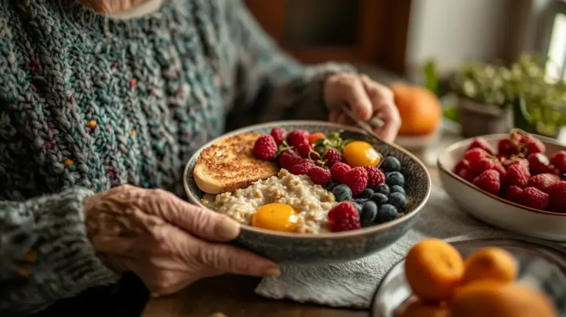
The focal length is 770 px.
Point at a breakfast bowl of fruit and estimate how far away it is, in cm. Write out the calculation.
Location: (309, 189)
Endpoints: (183, 178), (424, 203)
Span in the image = √((424 - 183)² + (203 - 178)²) = 242 px
True span ≈ 21.1 cm
Depth = focal length × true span / span in the image = 770 × 21.1 / 242 = 67.1 cm
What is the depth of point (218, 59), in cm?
85.4
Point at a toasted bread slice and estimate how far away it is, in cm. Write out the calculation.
Location: (231, 165)
Endpoints: (193, 175), (274, 163)
Span in the image = √((274 - 193)² + (175 - 163)²) = 82 px
True span ≈ 7.5 cm
Depth = focal length × true span / span in the image = 770 × 7.5 / 82 = 70.4 cm
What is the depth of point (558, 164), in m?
0.72
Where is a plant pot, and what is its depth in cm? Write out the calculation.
Location: (483, 119)
Endpoints: (458, 115), (512, 122)
Span in the image = √((512 - 458)² + (122 - 115)²) = 54 px
True span ≈ 6.3 cm
Depth = focal length × true span / span in the image = 770 × 6.3 / 54 = 89.8 cm
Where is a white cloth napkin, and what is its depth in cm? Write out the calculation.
Location: (377, 265)
Endpoints: (258, 293), (494, 211)
Span in the image = √((494 - 258)² + (293 - 211)²) = 250 px
True span ≈ 21.3 cm
Depth = focal length × true span / span in the image = 770 × 21.3 / 250 = 65.6 cm
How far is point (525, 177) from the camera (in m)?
0.70
